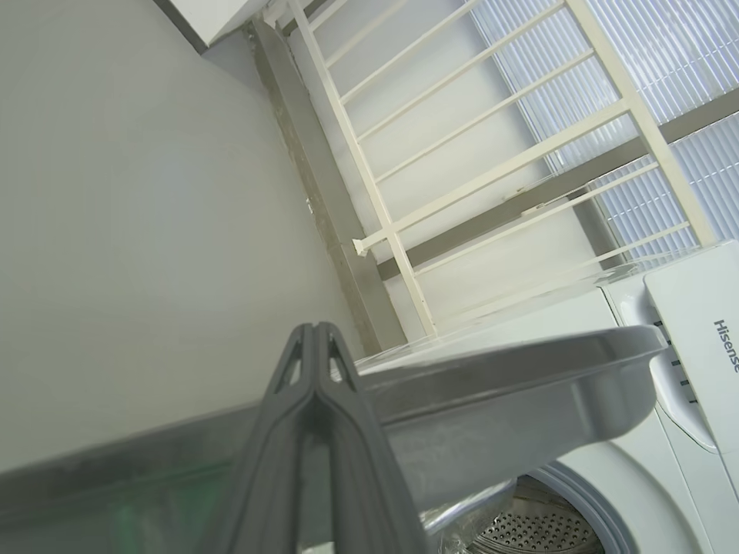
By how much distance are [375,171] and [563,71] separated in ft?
1.832

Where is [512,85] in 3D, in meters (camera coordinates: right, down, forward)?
(0.378, -0.513, 1.027)

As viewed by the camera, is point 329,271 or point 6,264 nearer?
point 6,264

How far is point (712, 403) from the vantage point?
0.364m

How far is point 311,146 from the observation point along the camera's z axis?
1.281m

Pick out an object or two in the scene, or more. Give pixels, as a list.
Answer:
- washing machine door (480, 511)

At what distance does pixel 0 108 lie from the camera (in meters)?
0.540

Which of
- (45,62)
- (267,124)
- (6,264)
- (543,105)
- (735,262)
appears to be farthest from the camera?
(267,124)

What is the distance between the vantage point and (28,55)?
2.007 ft

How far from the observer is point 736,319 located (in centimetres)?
36.0

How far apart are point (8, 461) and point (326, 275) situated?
93.7cm

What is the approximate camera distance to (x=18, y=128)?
55.8cm

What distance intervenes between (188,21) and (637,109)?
46.74 inches

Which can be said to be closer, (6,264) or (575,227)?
(6,264)

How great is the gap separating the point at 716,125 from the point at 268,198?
113.5 centimetres

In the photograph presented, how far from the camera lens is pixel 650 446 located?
0.386 meters

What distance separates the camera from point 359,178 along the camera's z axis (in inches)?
51.18

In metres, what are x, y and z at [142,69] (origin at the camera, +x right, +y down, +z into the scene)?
(-0.575, -0.528, 0.866)
